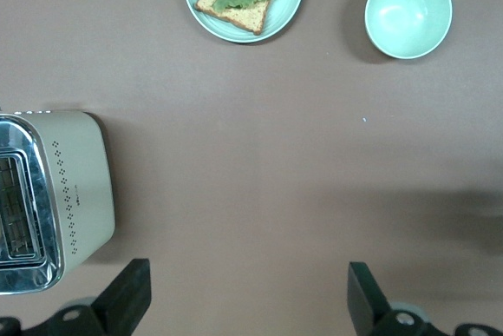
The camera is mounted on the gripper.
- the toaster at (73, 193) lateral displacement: left 281 mm
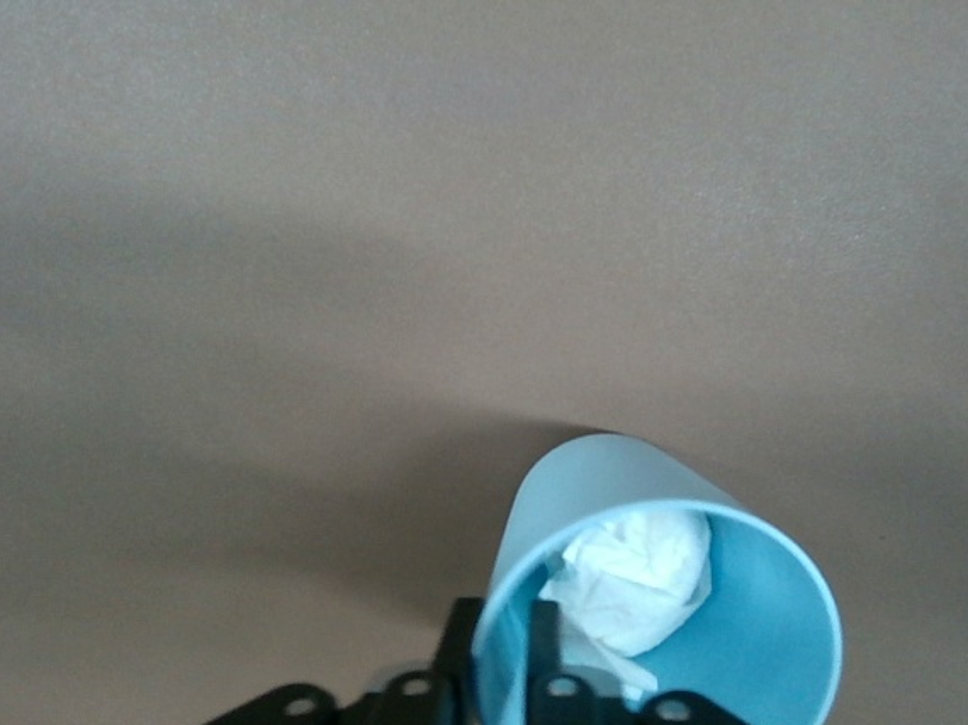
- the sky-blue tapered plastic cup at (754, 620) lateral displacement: right 63 mm
